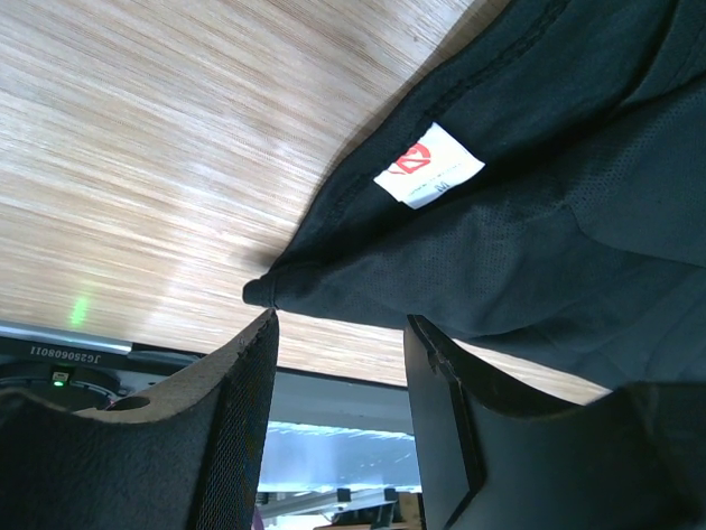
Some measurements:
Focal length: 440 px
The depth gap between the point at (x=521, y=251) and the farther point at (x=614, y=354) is 0.126 meters.
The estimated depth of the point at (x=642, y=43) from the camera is 0.113 meters.
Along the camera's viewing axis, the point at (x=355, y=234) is 0.171 meters out.
